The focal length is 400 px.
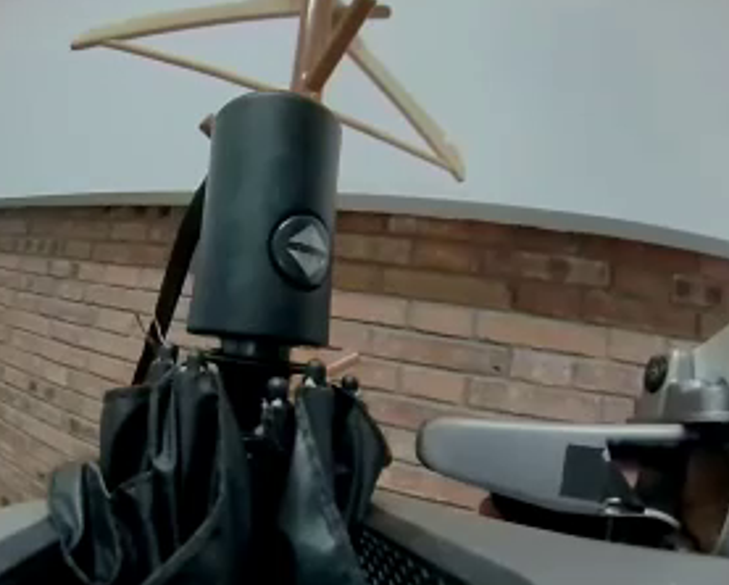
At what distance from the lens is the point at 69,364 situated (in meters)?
0.814

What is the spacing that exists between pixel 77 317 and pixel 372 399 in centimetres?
75.5

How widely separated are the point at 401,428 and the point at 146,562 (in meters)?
0.696

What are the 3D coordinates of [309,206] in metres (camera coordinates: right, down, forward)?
(-0.013, -0.021, 0.096)

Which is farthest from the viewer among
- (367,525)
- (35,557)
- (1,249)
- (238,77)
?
(1,249)

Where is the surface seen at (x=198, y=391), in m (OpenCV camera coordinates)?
(-0.034, 0.021, 0.077)

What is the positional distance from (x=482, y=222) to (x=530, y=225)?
8.9 centimetres

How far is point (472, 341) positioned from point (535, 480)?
60.1 cm

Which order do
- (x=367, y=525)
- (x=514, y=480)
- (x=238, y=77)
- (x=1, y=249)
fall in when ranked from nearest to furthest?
(x=367, y=525) < (x=514, y=480) < (x=238, y=77) < (x=1, y=249)

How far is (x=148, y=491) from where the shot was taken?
0.071 metres

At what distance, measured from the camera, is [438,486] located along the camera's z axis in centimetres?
70.6

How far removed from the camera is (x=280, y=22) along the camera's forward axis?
72.2 centimetres

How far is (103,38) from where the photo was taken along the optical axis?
0.281 metres

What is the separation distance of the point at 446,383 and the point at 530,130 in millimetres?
442

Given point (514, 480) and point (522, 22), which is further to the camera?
point (522, 22)

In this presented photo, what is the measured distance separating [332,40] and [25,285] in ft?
3.653

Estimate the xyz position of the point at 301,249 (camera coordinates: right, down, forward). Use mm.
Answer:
(-14, -10, 93)

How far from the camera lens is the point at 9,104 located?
80.7 cm

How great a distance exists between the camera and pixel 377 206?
706mm

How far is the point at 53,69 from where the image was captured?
79.8 cm

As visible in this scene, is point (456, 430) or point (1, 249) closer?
point (456, 430)

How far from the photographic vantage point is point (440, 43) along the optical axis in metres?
0.685

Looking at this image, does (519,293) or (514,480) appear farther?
(519,293)
